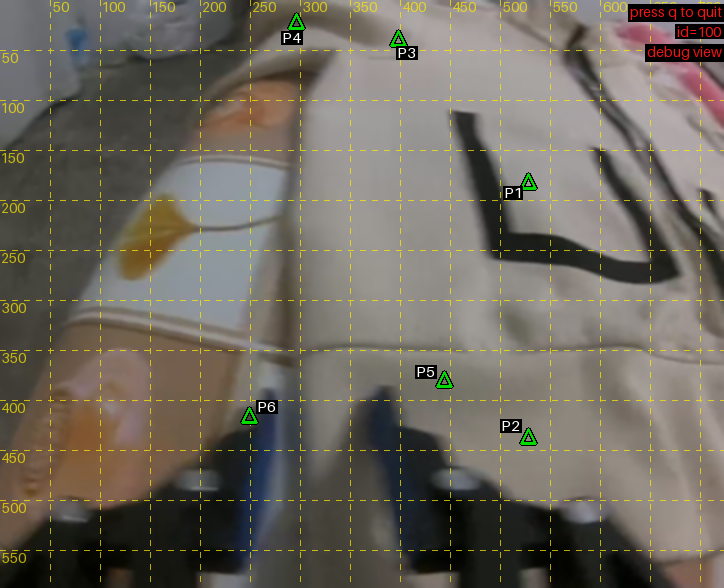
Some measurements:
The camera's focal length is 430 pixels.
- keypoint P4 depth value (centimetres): 31.7
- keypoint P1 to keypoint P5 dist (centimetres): 13.1
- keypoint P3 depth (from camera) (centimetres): 29.8
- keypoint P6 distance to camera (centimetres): 12.0
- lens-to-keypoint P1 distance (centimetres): 20.8
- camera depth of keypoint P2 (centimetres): 12.4
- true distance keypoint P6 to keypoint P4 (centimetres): 34.0
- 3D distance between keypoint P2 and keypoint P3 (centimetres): 30.4
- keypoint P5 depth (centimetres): 13.0
